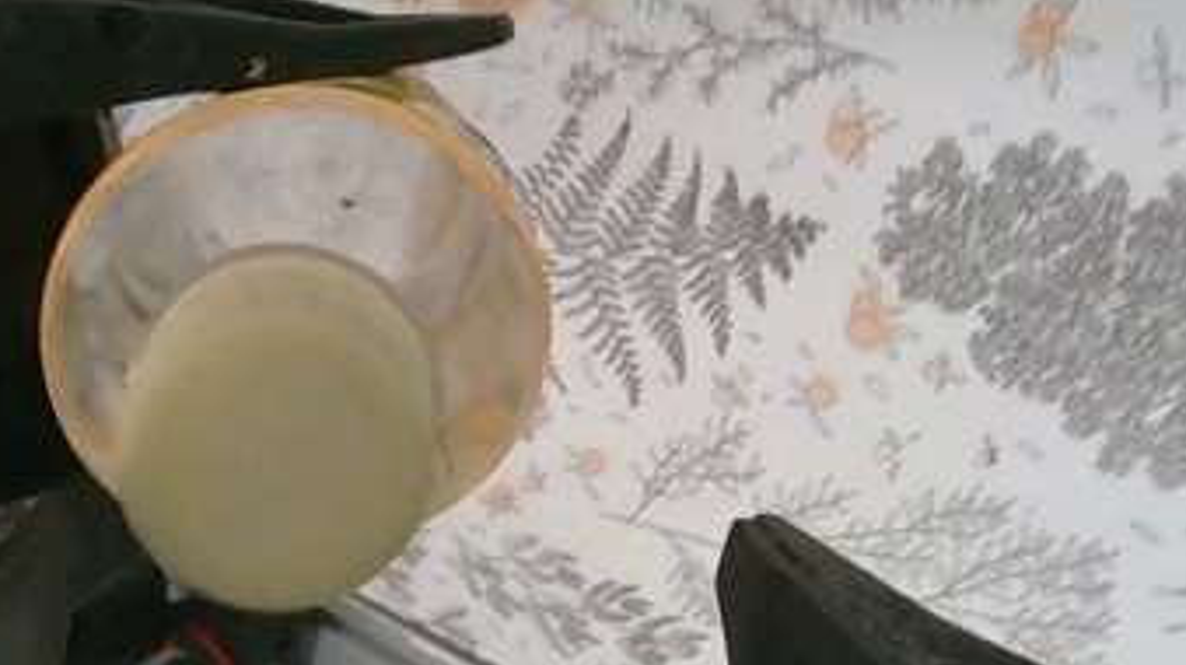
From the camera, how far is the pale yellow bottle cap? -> 12 cm.
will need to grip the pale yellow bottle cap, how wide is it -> 3 cm.
